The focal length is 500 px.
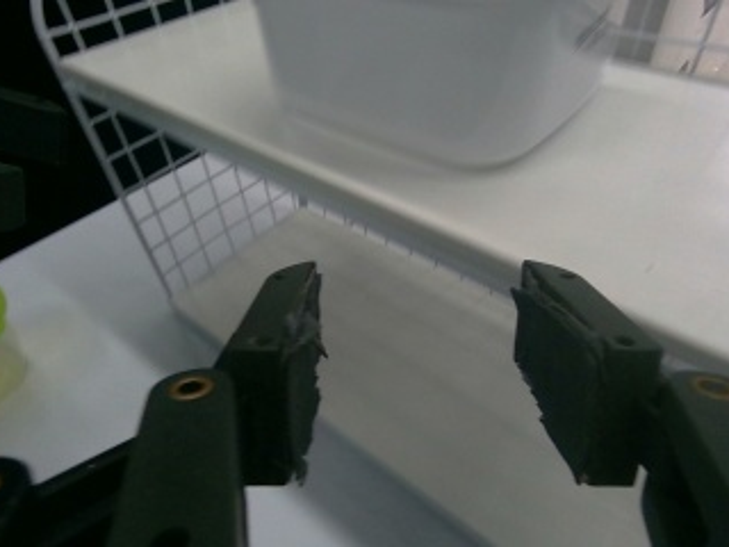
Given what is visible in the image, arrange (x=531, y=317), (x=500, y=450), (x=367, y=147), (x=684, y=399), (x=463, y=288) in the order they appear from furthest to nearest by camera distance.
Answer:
(x=463, y=288) → (x=500, y=450) → (x=367, y=147) → (x=531, y=317) → (x=684, y=399)

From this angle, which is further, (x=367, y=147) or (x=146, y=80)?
(x=146, y=80)

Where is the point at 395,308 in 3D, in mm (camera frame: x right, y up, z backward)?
(24, -27, -374)

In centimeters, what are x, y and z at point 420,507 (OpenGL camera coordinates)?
(3.3, -13.5, -28.5)

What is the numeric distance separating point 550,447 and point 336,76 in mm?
237

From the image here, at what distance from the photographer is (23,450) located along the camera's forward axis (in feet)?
1.090

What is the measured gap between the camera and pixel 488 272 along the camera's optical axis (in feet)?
0.457

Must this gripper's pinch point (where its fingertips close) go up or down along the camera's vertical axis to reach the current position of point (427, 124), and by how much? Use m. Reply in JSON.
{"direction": "up", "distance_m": 0.055}

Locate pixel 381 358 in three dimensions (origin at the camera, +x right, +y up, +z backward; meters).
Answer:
(0.012, -0.059, -0.342)

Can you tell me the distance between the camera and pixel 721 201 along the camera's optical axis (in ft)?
0.491

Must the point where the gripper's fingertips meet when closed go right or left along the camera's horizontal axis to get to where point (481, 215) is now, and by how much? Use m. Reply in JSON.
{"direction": "right", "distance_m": 0.024}

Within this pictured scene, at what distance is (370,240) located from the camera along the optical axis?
0.433 meters

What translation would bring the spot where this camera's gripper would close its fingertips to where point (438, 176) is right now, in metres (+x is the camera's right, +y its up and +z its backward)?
(0.013, 0.039, -0.053)

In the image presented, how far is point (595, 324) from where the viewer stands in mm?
76

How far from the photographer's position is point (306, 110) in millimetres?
193

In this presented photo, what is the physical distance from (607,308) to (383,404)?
0.822 ft

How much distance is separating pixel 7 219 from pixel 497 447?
26.2 cm

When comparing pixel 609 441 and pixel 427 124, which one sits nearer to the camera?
pixel 609 441

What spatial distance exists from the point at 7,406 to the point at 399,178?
1.158ft

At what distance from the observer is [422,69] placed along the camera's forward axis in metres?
0.148

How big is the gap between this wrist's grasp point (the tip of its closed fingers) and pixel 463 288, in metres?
0.278

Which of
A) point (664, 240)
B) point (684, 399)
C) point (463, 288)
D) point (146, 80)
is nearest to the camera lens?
point (684, 399)

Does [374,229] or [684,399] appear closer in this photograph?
[684,399]

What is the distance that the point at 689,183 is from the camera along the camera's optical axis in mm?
157

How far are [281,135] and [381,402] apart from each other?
0.190m

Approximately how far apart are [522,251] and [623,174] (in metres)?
0.057

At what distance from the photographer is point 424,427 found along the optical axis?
0.303 metres
